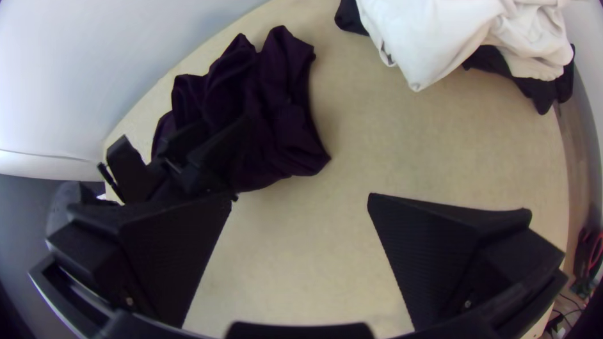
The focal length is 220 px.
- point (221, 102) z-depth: 22.4 cm
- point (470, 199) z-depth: 19.7 cm
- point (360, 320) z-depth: 24.8 cm
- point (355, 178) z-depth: 25.2 cm
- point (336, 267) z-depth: 26.2 cm
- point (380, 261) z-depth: 24.0 cm
